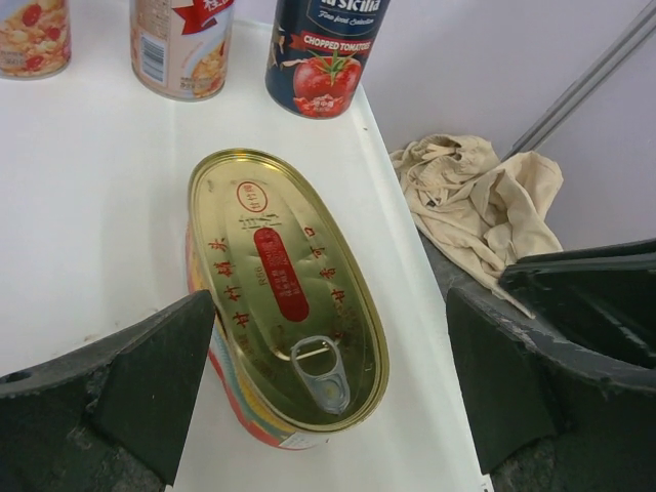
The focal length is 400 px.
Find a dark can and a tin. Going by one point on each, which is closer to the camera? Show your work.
Dark can: at (322, 40), depth ≈ 26.0 cm
Tin: at (299, 358), depth ≈ 16.4 cm
Depths: 16.4 < 26.0
Closer to the camera: tin
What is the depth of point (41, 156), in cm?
21.6
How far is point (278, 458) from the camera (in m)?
0.18
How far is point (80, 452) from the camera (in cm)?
7.1
